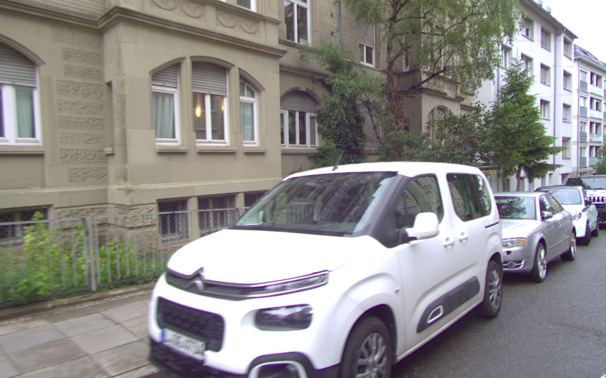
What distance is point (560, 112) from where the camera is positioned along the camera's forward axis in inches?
1378

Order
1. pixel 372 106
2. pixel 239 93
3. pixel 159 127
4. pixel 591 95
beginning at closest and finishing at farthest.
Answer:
1. pixel 159 127
2. pixel 239 93
3. pixel 372 106
4. pixel 591 95

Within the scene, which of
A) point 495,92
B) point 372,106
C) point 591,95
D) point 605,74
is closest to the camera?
point 372,106

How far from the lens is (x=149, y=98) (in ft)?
26.2

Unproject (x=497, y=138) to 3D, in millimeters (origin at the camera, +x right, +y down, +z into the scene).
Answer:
(6114, -1534, 12533)

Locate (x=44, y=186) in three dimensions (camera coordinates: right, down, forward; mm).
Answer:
(-5022, -45, 7610)

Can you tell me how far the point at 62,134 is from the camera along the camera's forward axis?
771 centimetres

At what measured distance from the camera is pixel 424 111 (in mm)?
16833

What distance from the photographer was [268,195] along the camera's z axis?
4107mm

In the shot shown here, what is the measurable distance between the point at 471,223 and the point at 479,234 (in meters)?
0.21

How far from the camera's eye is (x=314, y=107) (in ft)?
45.1

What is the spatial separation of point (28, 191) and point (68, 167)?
0.83 m

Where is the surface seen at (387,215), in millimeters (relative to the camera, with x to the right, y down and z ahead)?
(643, 192, 3037)

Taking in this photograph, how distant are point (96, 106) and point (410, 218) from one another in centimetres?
739

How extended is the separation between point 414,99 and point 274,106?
28.4ft

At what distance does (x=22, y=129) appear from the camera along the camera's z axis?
298 inches

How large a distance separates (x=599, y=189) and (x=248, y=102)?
13052 mm

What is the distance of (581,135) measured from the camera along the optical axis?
44148 mm

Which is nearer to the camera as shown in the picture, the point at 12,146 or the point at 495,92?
the point at 12,146

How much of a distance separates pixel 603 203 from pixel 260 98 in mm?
12552

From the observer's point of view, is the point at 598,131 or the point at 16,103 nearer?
the point at 16,103

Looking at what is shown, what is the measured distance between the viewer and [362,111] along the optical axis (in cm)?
1495

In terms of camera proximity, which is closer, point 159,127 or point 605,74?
point 159,127
